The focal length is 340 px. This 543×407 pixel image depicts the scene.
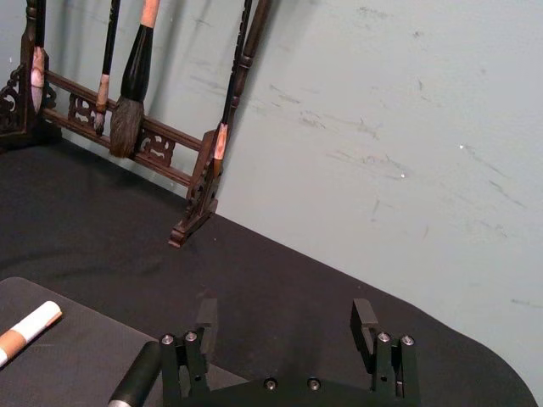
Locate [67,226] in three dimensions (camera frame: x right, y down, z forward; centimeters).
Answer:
(-20.3, 2.3, 33.4)

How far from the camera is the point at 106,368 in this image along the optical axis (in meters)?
0.229

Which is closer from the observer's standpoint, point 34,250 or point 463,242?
point 34,250

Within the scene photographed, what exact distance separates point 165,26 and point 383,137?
0.279 meters

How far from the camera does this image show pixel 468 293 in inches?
15.20

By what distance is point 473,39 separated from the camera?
30.4 centimetres

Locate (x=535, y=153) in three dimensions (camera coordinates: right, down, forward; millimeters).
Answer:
(257, -49, 319)

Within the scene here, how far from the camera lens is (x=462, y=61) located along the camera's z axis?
31.2cm

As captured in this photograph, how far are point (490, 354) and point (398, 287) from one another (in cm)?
12.7

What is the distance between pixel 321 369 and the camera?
0.955 feet

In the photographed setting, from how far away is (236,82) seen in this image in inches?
12.78

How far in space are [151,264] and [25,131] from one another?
0.256 m

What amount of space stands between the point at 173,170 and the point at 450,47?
31.1cm

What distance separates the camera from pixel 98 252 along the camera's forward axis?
1.046ft

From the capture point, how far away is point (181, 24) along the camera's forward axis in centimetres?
37.8

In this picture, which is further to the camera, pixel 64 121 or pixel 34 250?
pixel 64 121

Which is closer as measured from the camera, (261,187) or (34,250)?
(34,250)

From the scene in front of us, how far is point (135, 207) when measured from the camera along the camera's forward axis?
40.1cm

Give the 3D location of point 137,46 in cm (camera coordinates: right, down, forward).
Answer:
(-12.7, -15.3, 32.2)

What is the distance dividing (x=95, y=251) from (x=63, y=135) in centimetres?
25.0

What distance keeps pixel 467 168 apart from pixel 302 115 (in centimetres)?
18.1
